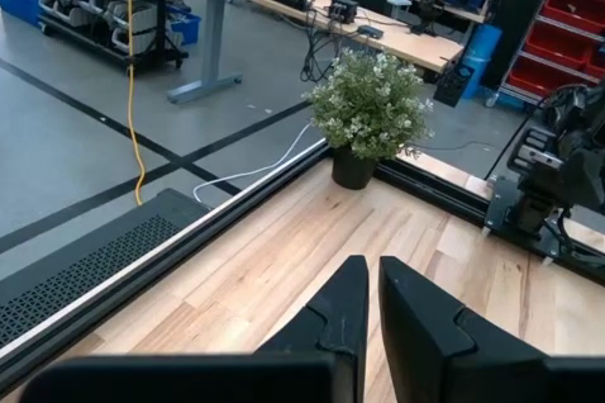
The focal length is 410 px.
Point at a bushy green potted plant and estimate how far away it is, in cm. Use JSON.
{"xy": [368, 108], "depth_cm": 58.8}
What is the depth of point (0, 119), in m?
2.018
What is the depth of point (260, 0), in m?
2.052
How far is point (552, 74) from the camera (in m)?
3.947
